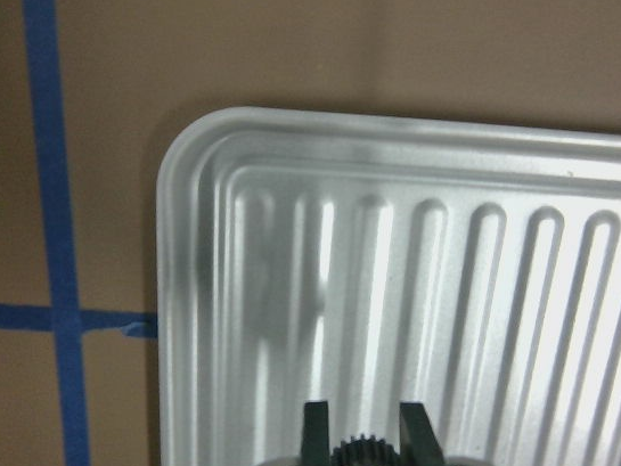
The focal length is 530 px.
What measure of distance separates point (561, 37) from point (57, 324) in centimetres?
19.9

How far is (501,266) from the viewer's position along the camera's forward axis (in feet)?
0.613

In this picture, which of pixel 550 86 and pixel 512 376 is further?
pixel 512 376

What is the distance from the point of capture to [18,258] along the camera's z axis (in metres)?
0.187

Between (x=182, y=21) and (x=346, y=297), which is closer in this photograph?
(x=182, y=21)

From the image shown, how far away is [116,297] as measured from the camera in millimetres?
191

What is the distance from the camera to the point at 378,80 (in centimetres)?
17.2

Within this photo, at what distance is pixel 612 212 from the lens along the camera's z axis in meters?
0.182

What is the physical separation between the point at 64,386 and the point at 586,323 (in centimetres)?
19.6

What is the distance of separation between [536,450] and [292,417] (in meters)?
0.098

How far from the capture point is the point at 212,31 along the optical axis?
16.9 cm

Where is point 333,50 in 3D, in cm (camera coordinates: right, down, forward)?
(0.7, -5.8, 17.0)

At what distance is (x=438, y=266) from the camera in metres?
0.187

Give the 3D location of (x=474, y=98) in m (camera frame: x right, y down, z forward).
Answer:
(0.054, -0.044, 0.174)

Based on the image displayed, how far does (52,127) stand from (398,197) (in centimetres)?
11.6

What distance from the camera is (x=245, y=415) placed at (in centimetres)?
20.2

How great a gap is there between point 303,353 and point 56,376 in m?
0.093

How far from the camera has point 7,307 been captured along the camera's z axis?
0.192 metres

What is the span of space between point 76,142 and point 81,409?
3.96 inches

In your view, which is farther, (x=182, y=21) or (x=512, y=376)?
(x=512, y=376)

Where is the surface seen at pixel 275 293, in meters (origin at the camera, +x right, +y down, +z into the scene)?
(-0.013, 0.022, 0.189)
